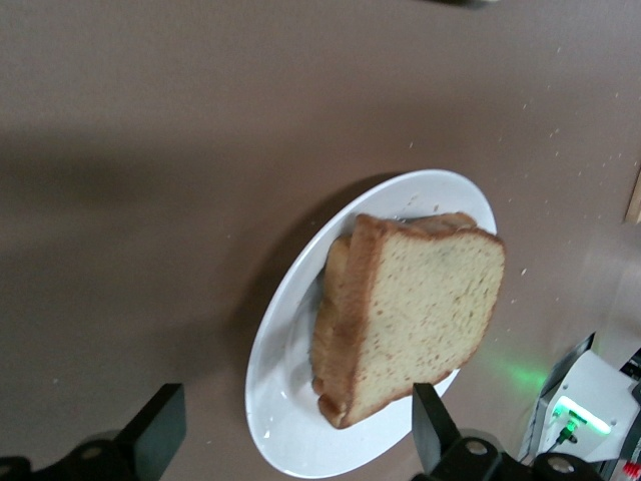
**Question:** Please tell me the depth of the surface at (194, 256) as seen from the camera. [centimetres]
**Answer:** 18.9 cm

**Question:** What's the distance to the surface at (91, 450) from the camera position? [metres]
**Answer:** 0.103 m

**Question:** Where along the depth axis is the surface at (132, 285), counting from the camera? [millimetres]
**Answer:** 175 mm

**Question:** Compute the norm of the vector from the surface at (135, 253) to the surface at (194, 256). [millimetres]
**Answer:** 27 mm

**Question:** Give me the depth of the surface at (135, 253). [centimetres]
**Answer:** 17.1 cm

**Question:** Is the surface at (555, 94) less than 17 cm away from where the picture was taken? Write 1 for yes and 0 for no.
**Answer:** 0

